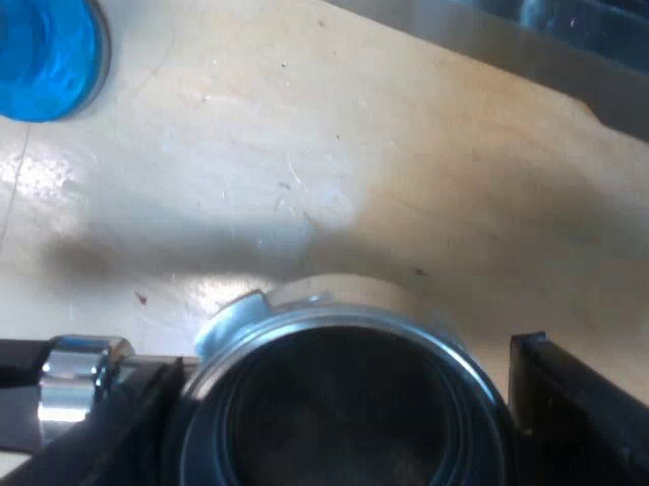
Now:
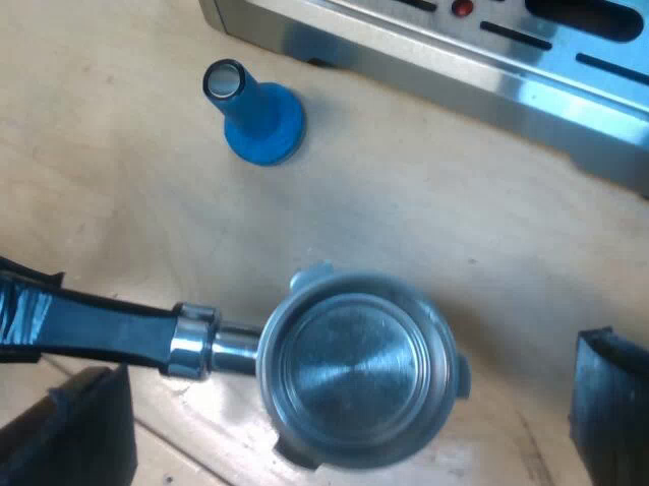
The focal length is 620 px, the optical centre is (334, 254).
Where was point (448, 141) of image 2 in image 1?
[365, 65]
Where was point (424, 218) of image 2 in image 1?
[334, 204]
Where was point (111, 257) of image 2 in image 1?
out of view
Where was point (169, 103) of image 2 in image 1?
out of view
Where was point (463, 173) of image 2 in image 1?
[394, 123]
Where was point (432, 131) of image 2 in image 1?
[337, 46]
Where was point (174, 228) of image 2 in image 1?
out of view
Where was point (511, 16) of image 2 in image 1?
out of view
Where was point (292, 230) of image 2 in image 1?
[116, 232]
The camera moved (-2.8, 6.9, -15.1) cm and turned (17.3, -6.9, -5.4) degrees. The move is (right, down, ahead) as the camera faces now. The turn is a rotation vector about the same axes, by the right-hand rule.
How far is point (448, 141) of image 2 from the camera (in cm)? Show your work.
Match in image 1: (365, 65)
Lens distortion: small
With the camera's turn undone = (365, 65) rotated by (-17.3, 6.9, 5.4) degrees = (447, 264)
Disparity in y = 264 - 141 = 123 px
Pixels from centre = 264 - 254 = 10 px
Depth = (focal length * move down - pixels from centre * move ahead) / disparity = (620 * 6.9 - 10 * (-15.1)) / 123 = (4278 - (-151)) / 123 = 4429 / 123 = 36.0 cm
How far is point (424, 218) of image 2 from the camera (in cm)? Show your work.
Match in image 1: (334, 204)
Lens distortion: small
With the camera's turn undone = (334, 204) rotated by (-17.3, 6.9, 5.4) degrees = (406, 398)
Disparity in y = 398 - 218 = 180 px
Pixels from centre = 398 - 254 = 144 px
Depth = (focal length * move down - pixels from centre * move ahead) / disparity = (620 * 6.9 - 144 * (-15.1)) / 180 = (4278 - (-2174.4)) / 180 = 6452.4 / 180 = 35.8 cm
